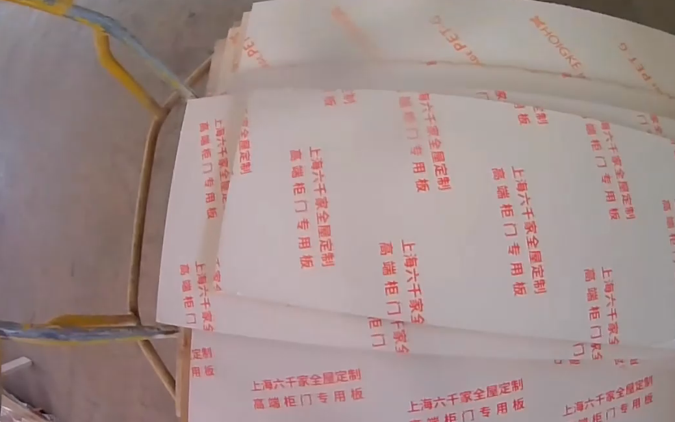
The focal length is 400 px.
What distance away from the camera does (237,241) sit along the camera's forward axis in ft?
1.91

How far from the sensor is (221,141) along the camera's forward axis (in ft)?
2.12

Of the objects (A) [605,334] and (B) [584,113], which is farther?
(B) [584,113]

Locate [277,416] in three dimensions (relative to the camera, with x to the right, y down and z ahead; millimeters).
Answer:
(-93, 320, 560)

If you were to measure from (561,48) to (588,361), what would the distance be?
22.04 inches

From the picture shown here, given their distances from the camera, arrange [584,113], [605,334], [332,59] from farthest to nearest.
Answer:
[332,59]
[584,113]
[605,334]

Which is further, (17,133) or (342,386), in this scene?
(17,133)

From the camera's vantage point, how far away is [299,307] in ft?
1.82

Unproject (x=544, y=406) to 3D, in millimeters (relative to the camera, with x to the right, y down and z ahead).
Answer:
(317, 282, 488)

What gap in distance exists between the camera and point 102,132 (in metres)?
1.20

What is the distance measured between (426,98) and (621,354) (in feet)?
1.61

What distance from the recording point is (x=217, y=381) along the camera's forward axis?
58.9cm

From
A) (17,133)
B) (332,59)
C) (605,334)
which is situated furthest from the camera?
(17,133)

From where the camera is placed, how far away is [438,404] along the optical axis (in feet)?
1.71

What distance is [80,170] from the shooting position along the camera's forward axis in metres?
1.18

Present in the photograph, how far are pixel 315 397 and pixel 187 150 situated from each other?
18.21 inches

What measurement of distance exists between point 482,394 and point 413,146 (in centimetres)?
37.5

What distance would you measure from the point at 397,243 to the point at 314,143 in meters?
0.19

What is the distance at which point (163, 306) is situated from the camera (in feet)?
1.97

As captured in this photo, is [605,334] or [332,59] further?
[332,59]

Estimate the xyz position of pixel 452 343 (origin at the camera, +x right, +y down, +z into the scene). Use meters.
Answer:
(0.161, 0.179, 0.512)

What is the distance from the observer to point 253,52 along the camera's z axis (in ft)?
2.46

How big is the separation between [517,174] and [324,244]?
292 mm
